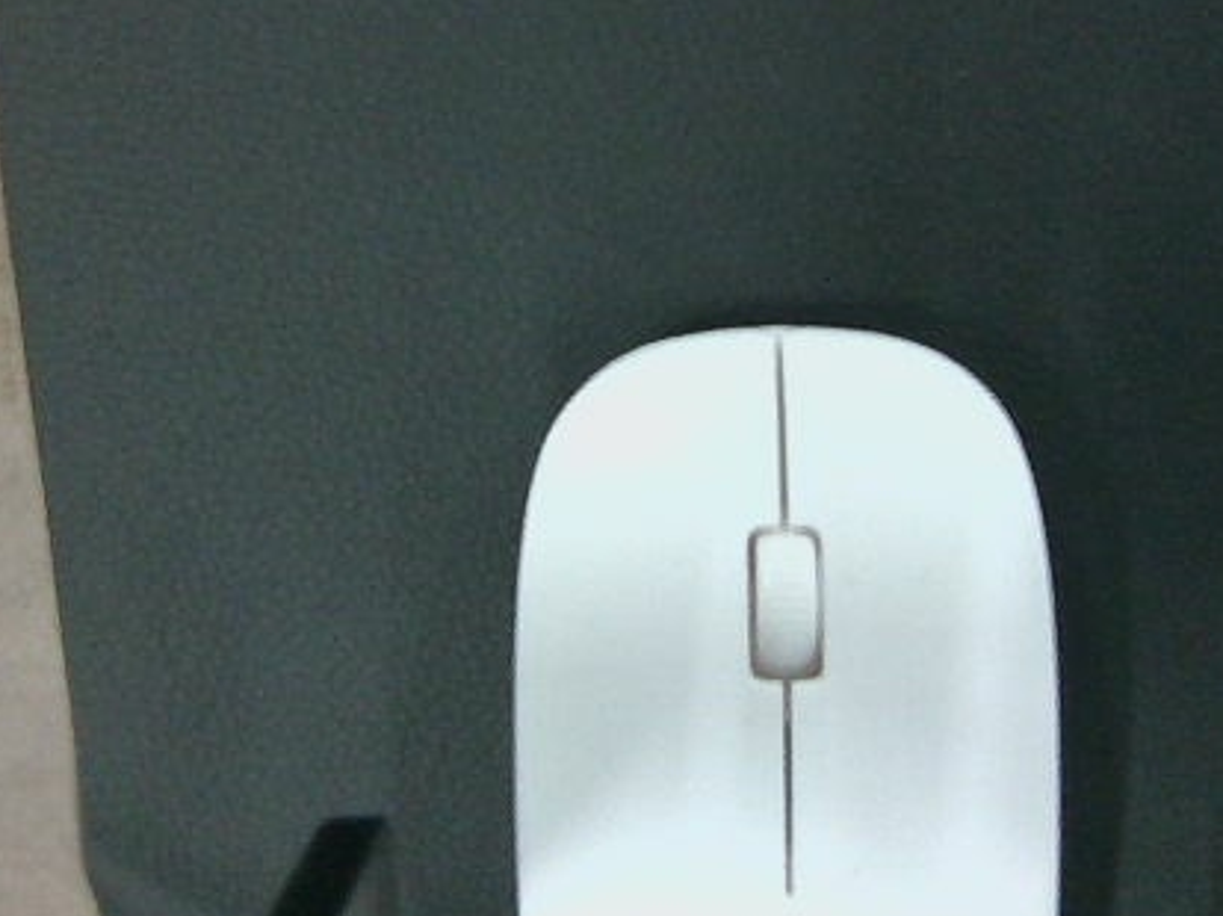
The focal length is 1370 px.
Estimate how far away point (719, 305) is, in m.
0.159
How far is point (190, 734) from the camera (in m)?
0.168
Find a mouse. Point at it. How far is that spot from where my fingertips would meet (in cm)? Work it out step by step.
Where the fingertips would meet: pixel (796, 847), depth ≈ 16.0 cm
Mouse: pixel (784, 675), depth ≈ 14.2 cm
Ahead = object depth - fingertip depth = 14.2 - 16.0 = -1.8 cm
Right of the fingertips ≈ -0.3 cm
Down from the fingertips ≈ -2.4 cm
Straight-line distance = √(ahead² + right² + down²) = √((-1.8)² + (-0.3)² + (-2.4)²) = 3.0 cm
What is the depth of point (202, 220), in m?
0.157
